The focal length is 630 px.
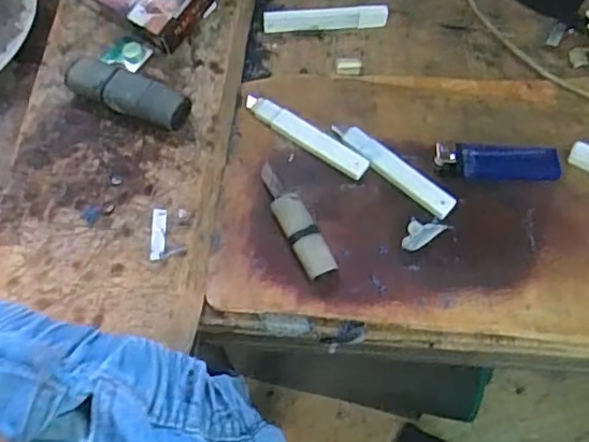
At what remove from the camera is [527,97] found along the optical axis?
0.445 meters

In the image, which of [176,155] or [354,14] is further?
[354,14]

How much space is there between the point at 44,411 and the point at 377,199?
0.225 m

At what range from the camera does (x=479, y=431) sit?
110.5 cm

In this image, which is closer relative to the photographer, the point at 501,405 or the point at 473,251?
the point at 473,251

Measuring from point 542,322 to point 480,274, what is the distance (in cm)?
4.4

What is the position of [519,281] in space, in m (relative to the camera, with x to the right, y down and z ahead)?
(0.136, 0.036, 0.380)

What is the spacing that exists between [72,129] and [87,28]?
0.269 ft

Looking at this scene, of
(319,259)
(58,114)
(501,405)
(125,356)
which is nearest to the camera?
(125,356)

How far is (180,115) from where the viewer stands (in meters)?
0.404

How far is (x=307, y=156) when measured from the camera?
1.360 feet

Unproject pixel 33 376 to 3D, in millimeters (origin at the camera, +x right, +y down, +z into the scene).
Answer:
(-122, 73, 295)

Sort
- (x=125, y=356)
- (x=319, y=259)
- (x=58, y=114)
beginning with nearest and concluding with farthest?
(x=125, y=356) < (x=319, y=259) < (x=58, y=114)

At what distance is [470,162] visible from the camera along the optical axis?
0.410 m

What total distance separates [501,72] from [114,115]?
275mm

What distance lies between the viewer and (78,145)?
398 millimetres

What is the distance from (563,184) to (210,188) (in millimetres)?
230

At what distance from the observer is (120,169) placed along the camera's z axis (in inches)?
15.48

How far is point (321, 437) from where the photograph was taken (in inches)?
44.01

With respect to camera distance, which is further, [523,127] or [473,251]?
[523,127]

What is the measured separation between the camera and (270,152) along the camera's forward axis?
41.7cm

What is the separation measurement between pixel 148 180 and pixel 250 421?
0.517 feet

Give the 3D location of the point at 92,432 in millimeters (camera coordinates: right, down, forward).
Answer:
(-96, 101, 299)
